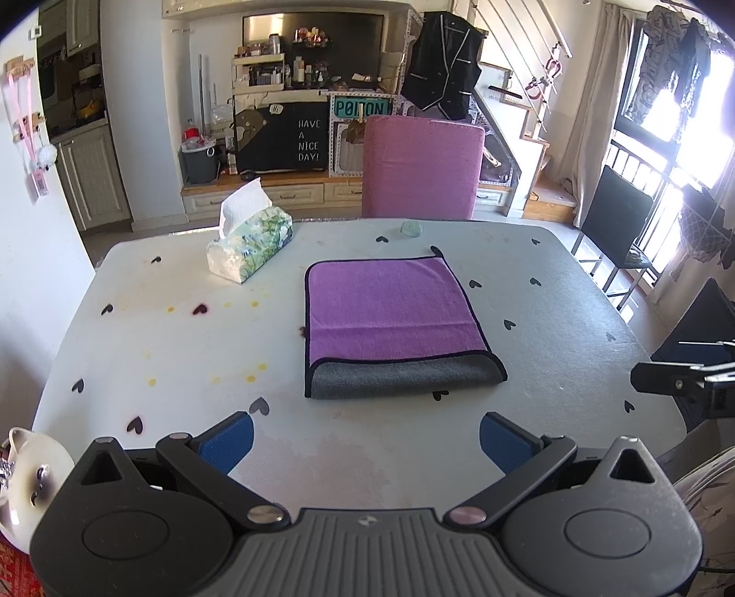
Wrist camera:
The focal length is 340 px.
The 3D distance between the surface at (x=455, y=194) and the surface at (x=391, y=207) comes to 0.44 m.
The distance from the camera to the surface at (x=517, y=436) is 0.11 m.
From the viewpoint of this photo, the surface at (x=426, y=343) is 0.54 m away.
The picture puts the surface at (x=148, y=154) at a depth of 1.65 m.
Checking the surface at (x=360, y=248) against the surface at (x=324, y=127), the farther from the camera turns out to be the surface at (x=324, y=127).
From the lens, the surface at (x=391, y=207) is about 2.00 m away.
